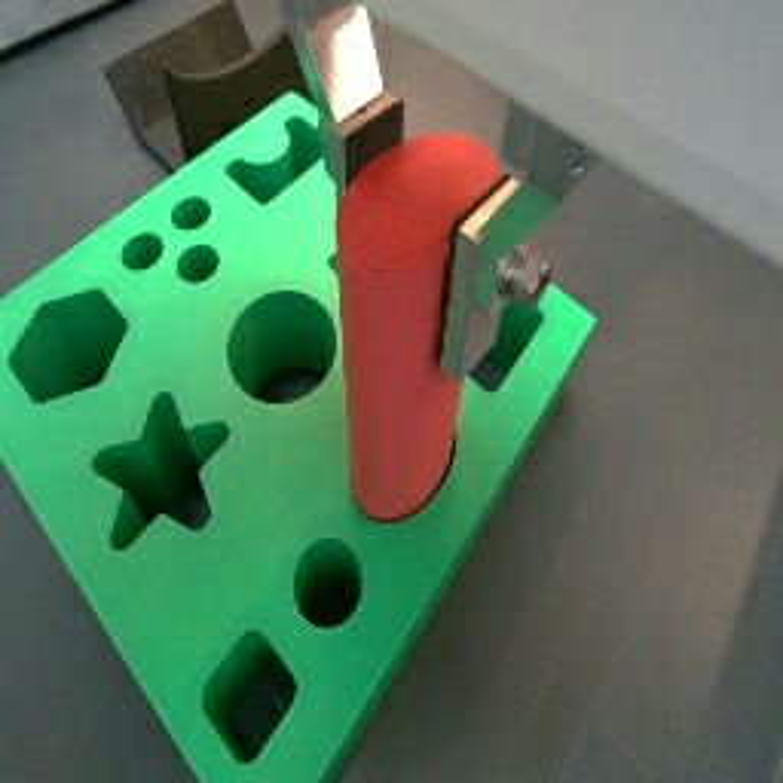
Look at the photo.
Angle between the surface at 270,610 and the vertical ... 89 degrees
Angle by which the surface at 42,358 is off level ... 83 degrees
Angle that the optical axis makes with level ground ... 56 degrees
